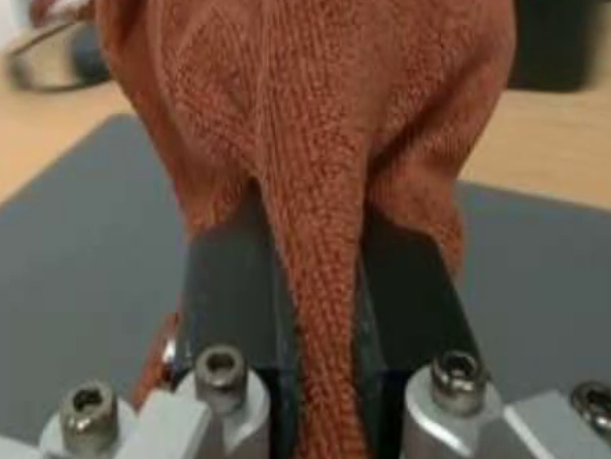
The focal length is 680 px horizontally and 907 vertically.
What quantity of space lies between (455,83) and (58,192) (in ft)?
1.64

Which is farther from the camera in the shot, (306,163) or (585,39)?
(585,39)

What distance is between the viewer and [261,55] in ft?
0.42

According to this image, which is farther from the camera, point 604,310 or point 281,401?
point 604,310

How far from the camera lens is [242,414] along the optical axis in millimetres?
86

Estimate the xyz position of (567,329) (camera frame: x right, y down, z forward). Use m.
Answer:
(0.135, 0.039, 0.367)

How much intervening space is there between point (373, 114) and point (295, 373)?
0.05m

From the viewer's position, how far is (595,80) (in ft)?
1.81

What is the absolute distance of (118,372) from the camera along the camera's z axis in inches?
15.67

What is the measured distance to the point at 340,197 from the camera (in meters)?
0.11

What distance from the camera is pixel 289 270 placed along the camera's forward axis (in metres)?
0.11

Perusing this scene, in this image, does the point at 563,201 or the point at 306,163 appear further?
the point at 563,201

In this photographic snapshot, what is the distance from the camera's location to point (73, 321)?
44.2 cm

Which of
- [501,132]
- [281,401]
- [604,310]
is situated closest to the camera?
[281,401]

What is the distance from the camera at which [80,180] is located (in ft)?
1.92

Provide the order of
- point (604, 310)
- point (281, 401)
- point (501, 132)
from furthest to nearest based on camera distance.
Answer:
point (501, 132) → point (604, 310) → point (281, 401)

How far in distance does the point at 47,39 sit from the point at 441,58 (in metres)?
0.90

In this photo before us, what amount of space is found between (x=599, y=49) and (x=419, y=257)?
514 mm

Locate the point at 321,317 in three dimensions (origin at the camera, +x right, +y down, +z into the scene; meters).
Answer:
(0.002, 0.010, 0.105)

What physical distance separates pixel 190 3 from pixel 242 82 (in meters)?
0.03

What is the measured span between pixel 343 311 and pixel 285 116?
0.03 meters

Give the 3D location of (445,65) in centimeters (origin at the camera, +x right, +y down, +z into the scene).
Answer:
(2.8, -2.5, 14.1)

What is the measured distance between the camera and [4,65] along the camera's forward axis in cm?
89.7
